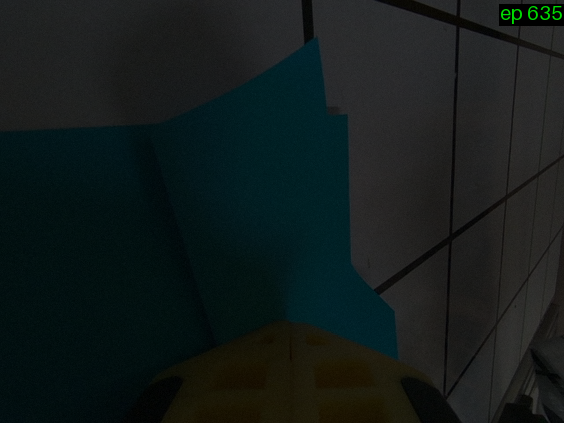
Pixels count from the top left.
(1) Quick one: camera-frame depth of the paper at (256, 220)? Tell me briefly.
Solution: Looks like 80 millimeters.
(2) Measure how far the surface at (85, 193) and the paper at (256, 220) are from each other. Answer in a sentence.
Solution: The distance is about 35 millimeters.
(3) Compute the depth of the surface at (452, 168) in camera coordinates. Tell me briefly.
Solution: Depth: 168 millimeters.
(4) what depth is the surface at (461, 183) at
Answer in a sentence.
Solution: I'd estimate 179 millimeters.
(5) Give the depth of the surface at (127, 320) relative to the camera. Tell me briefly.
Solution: Close to 65 millimeters.
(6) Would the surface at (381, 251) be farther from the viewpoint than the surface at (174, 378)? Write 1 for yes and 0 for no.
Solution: 1
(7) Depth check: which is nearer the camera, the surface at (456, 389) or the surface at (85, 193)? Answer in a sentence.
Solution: Pretty sure it's the surface at (85, 193).
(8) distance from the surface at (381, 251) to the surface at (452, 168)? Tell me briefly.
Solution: ~70 millimeters
